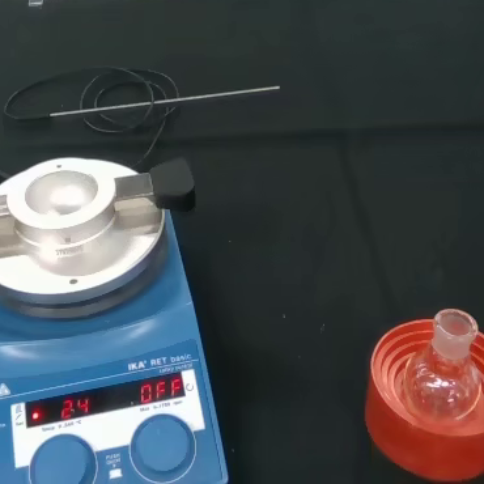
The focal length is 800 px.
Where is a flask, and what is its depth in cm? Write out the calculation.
Pixel: (442, 373)
Edges: (440, 311), (440, 424)
Size in the image = 424 - 311 = 113 px
True size ≈ 7.4 cm
Depth = focal length · true size / size in the image = 800 · 7.4 / 113 = 52.4 cm
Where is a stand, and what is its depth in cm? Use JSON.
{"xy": [437, 449], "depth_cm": 50.3}
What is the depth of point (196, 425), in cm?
51.0
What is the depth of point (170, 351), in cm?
53.9
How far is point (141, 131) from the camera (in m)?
0.818
